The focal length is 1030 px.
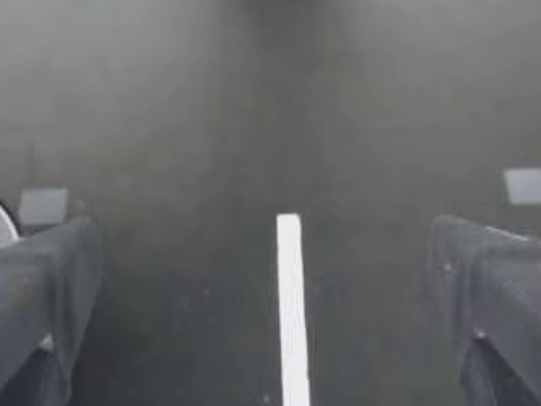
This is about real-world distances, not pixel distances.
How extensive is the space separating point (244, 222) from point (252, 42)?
0.347 feet

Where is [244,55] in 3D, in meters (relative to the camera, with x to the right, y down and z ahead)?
(-0.012, -0.070, 0.488)

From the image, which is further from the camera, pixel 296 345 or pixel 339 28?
pixel 339 28

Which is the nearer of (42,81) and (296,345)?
(296,345)

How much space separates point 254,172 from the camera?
446 millimetres

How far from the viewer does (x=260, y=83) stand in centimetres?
47.7

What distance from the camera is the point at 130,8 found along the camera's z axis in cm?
51.0

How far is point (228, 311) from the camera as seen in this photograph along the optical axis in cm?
40.5

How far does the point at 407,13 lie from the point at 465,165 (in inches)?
3.85

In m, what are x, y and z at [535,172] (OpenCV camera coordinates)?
(0.114, -0.013, 0.443)

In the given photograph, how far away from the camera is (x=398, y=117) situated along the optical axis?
1.520 feet

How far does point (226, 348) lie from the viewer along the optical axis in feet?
1.29

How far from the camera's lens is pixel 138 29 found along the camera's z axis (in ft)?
1.64

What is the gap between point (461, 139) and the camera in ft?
1.49

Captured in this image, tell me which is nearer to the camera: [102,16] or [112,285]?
[112,285]

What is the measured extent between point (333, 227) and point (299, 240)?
0.02 meters

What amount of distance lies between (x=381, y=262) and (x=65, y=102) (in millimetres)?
166

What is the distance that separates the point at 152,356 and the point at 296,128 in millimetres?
127

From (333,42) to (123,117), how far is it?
0.351 feet

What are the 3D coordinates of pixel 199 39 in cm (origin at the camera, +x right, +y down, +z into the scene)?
(-3.4, -7.9, 49.6)

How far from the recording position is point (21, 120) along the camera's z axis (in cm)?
46.8
